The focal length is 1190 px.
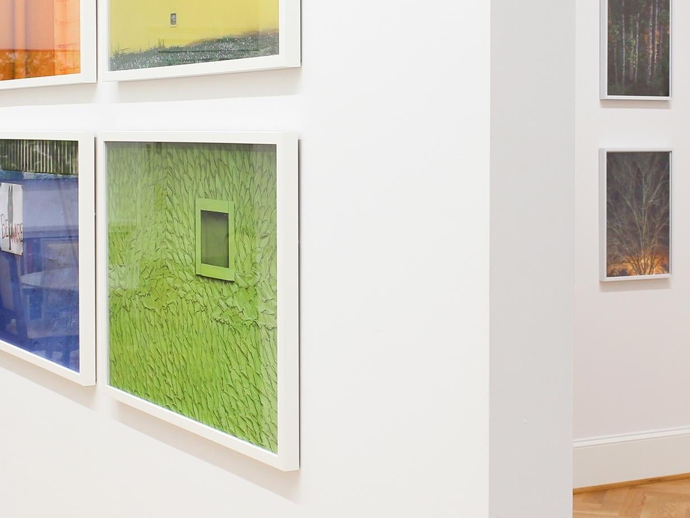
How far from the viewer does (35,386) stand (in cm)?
274

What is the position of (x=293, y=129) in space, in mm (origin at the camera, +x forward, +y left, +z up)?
(1878, 83, 206)

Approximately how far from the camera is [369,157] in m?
1.72

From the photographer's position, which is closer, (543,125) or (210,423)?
(543,125)

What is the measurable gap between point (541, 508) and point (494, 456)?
0.12 m

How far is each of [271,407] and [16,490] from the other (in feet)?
3.96

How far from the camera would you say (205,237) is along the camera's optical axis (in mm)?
2055

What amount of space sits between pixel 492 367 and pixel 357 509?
0.39 m

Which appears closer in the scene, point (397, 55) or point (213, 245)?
point (397, 55)

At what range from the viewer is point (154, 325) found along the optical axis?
2214mm

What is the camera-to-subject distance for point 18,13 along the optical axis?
2686 millimetres

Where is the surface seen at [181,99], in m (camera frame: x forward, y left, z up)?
(2.14, 0.30, 0.29)

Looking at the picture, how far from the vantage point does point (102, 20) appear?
2.34 metres

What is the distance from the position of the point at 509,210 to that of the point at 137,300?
0.97 meters

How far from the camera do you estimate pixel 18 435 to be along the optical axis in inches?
112

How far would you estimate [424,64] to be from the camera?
5.25ft

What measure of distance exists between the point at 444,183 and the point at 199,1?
2.24 feet

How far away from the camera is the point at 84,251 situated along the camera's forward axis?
7.96 feet

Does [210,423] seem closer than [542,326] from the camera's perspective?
No

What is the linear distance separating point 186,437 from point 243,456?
0.20 meters

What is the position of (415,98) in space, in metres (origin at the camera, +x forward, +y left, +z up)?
(1.62, -0.10, 0.22)
